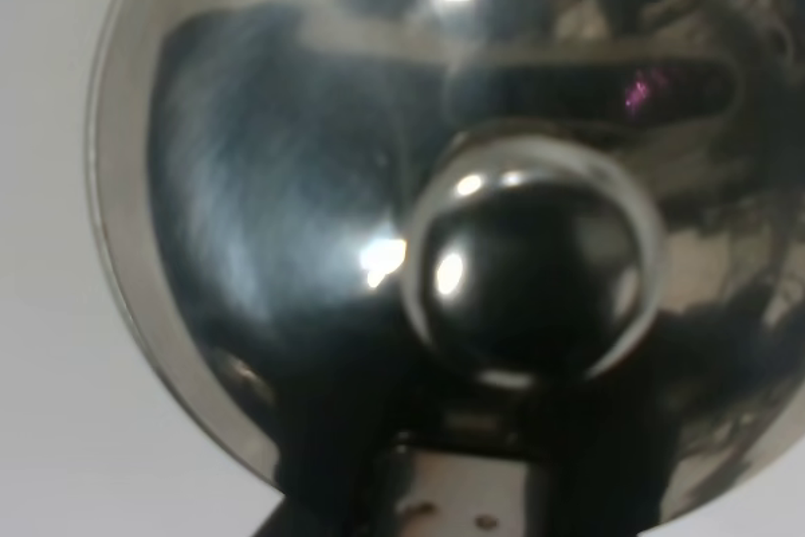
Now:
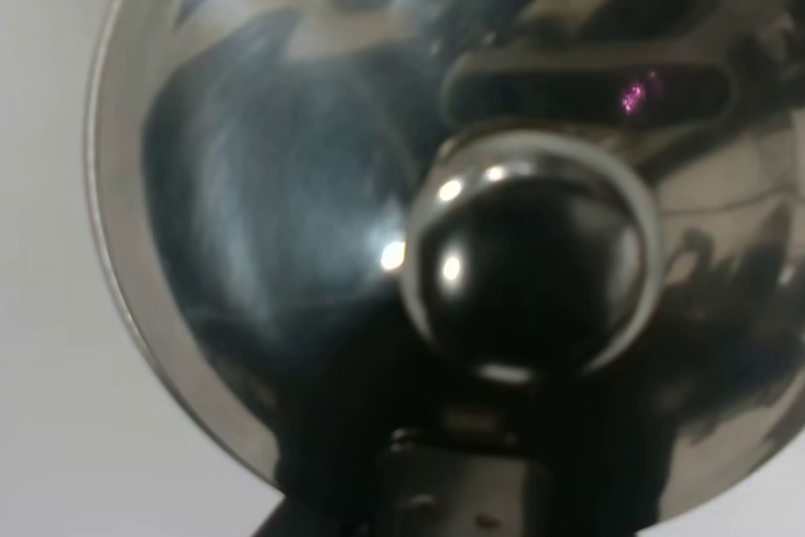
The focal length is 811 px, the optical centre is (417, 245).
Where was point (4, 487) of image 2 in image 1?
out of view
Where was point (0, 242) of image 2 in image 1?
out of view
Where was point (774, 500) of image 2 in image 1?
out of view
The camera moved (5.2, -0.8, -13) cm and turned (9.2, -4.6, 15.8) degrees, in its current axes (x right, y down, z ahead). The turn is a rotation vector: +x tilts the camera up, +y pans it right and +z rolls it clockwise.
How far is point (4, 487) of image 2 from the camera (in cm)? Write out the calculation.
Match in image 1: out of view, so can't triangulate
Depth by eye ≈ 39.0 cm
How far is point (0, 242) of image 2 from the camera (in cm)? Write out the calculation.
Match in image 1: out of view, so can't triangulate
Depth by eye ≈ 39.9 cm
